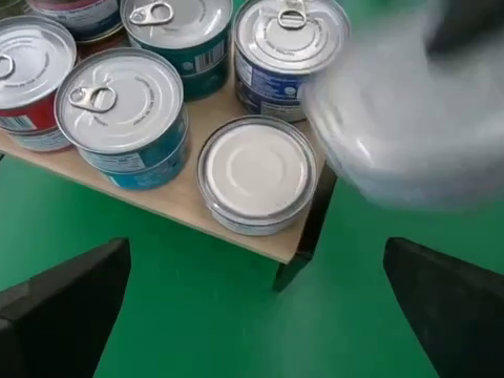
Give the up/down error between the gripper's forward axis and the can located at x=292, y=32, measured in the wrist camera view.
(1) up by 8.1 cm
(2) down by 8.1 cm
=> 1
Going 8.7 cm along the direction the fingers point: short of the blue-labelled tin located at x=145, y=180 still?
(1) Yes
(2) No
=> 1
Could you tell me how far to the left or right the can located at x=292, y=32 is from the fingers?
(1) left by 3.6 cm
(2) right by 3.6 cm
=> 2
How deep is the can located at x=292, y=32 relative to the fingertips, in the gripper's pointing direction?
(1) 17.8 cm
(2) 33.9 cm
(3) 9.4 cm
(4) 64.6 cm
=> 1
Is the robot's tool lined up with the blue-labelled tin located at x=145, y=180, allowing 3 cm of error?
(1) Yes
(2) No
=> 2
